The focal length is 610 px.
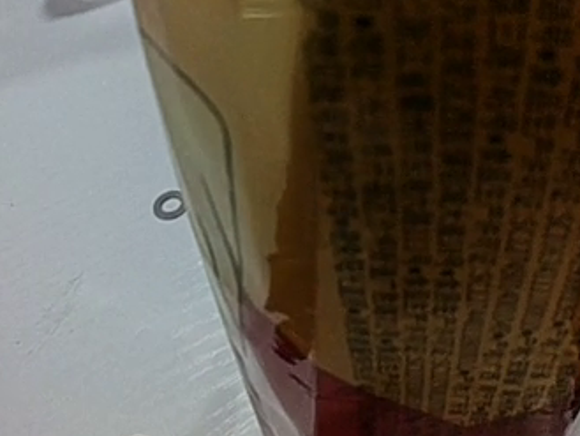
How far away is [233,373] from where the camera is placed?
0.153m

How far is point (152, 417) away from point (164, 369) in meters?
0.014

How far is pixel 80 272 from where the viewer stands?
18.4cm

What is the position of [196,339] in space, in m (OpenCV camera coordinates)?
(-0.026, 0.033, 0.162)

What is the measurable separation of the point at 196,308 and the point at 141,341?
0.018 metres

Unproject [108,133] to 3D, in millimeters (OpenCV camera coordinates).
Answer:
(-72, -32, 232)

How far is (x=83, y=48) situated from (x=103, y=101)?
0.055 metres

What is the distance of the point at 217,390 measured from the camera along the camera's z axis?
15.1cm

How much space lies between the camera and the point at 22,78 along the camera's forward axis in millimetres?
273

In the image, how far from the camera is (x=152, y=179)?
0.209m

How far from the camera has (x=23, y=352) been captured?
167mm

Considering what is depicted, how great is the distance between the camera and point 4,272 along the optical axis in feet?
0.622

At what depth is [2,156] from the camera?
23.4cm

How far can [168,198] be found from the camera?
0.662 ft

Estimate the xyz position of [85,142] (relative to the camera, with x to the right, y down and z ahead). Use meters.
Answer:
(-0.081, -0.028, 0.230)
